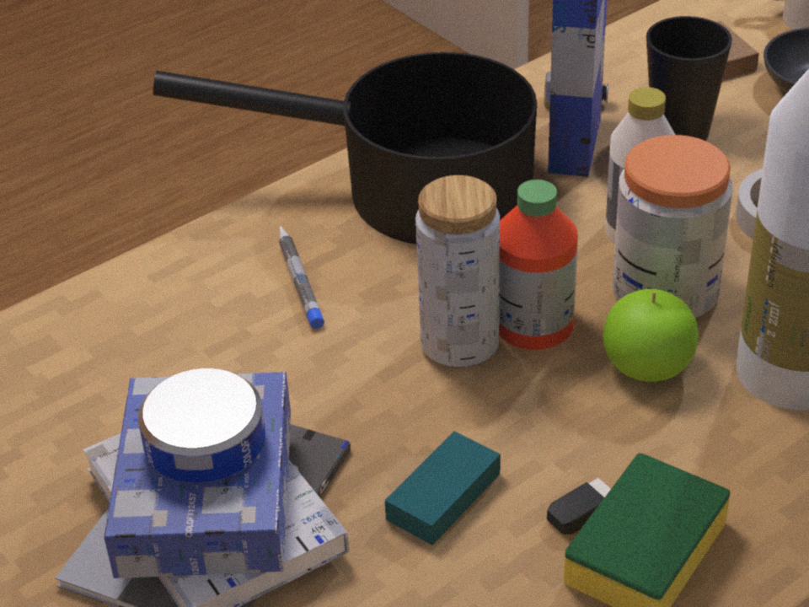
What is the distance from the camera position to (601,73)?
146.3 centimetres

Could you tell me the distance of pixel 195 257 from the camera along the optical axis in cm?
137.8

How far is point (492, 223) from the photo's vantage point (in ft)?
3.88

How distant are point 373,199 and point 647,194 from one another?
0.878 feet

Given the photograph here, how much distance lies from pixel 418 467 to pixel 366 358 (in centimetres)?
15.0

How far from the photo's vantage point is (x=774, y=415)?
1.21m

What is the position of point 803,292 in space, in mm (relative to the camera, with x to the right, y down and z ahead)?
(288, -8, 1135)

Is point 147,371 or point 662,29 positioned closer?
point 147,371

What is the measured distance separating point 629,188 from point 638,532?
0.969 ft

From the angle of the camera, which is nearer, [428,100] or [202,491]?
[202,491]

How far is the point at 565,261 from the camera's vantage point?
122.2cm

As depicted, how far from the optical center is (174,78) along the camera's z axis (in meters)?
1.38

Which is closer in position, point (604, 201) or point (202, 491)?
point (202, 491)

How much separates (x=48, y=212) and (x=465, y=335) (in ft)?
6.27

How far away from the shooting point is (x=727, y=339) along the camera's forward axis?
4.177 ft

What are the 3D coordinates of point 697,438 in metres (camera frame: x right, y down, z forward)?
(0.221, 0.102, 1.189)

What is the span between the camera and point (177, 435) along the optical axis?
3.469ft
